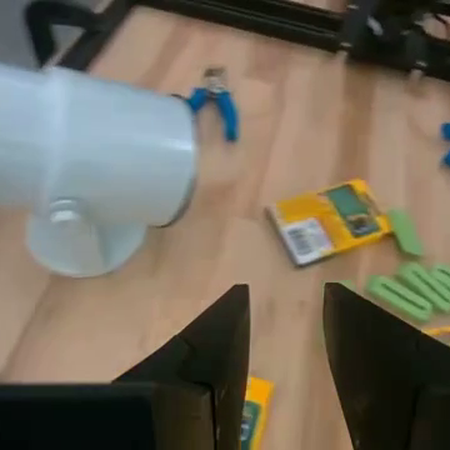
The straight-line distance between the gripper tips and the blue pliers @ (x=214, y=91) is 42.1 cm.
